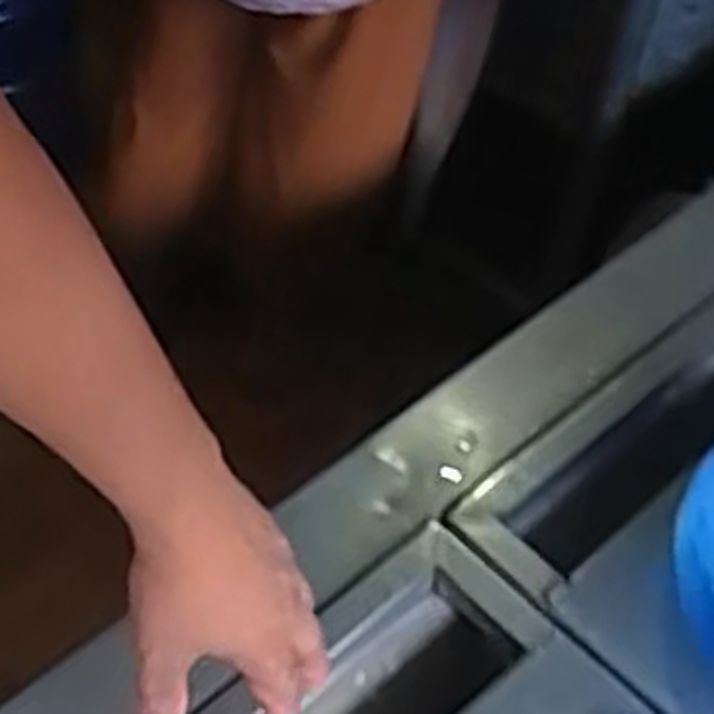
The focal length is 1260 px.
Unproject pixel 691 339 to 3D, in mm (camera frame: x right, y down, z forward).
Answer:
(276, -15, 1060)

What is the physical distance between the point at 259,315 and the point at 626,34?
66.0cm

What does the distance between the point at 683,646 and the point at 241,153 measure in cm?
99.9

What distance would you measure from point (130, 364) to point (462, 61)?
1075 mm

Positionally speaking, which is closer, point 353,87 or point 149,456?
point 149,456

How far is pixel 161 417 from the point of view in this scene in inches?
21.06

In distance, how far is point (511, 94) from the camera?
4.946 ft

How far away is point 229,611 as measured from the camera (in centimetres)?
58.0

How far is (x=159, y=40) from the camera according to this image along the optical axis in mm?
1593

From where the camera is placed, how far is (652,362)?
3.388 ft

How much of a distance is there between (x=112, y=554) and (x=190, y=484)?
122.9 cm

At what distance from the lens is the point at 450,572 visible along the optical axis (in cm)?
85.5

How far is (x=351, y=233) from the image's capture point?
1.695 meters

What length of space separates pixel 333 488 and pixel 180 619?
30.2 centimetres

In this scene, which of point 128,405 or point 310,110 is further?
point 310,110

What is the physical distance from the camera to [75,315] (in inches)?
18.89

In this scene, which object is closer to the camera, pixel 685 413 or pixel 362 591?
pixel 362 591

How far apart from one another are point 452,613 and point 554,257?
33.08 inches

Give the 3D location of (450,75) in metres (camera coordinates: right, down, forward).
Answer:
(0.113, -0.339, 1.515)

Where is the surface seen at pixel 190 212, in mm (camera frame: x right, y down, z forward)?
(-230, -200, 1730)

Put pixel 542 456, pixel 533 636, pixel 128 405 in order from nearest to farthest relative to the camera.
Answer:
pixel 128 405 → pixel 533 636 → pixel 542 456

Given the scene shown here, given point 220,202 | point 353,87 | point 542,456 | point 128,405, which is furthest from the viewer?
point 220,202

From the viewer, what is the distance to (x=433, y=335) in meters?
1.723
